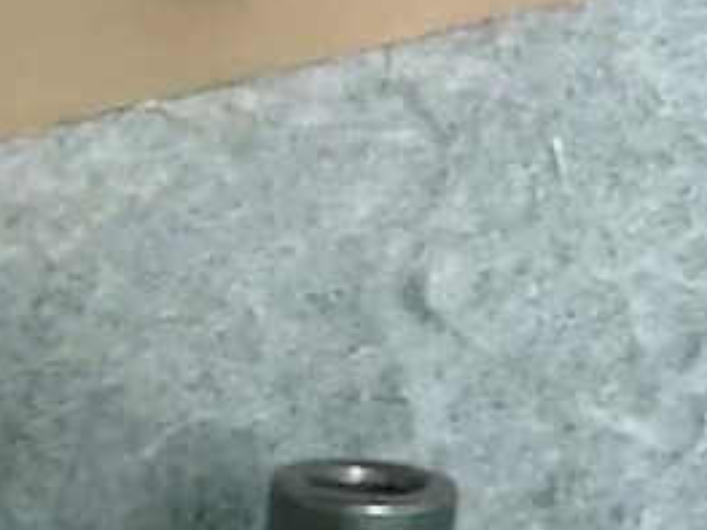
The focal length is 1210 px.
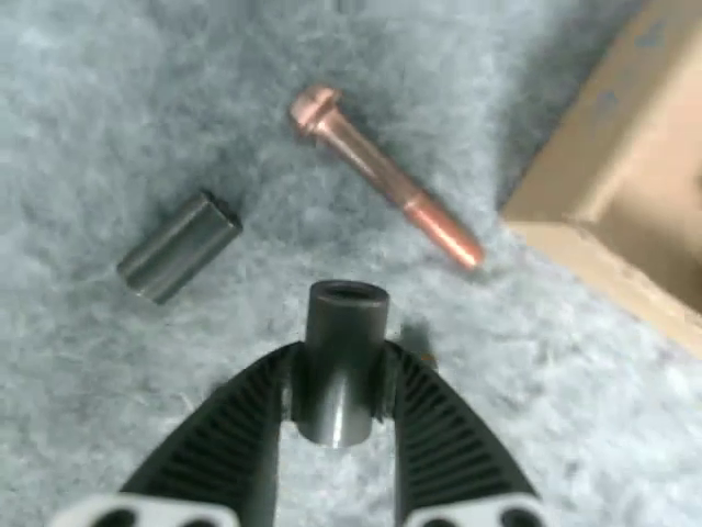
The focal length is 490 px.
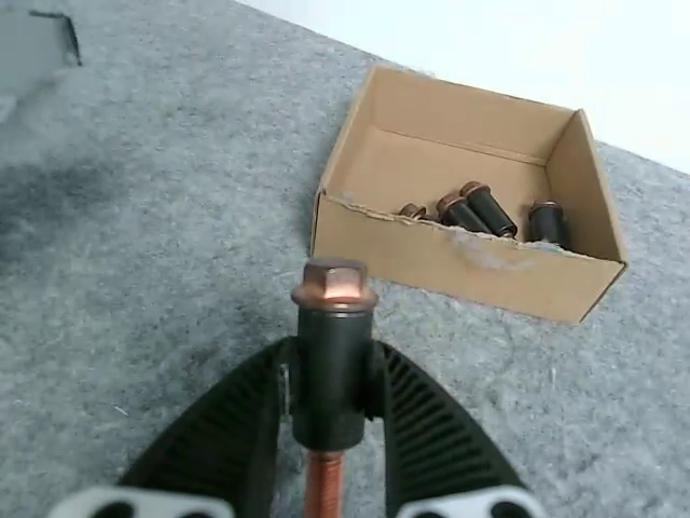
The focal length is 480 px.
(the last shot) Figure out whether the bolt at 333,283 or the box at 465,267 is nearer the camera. The bolt
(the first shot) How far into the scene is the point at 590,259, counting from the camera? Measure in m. Roughly 0.199 m
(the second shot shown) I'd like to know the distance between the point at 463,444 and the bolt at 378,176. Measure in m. Roughly 0.085 m
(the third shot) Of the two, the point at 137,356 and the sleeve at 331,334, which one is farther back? The point at 137,356
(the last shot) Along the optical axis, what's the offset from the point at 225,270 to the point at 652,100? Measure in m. Roughly 0.126 m
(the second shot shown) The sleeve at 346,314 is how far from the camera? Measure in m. Roughly 0.106 m
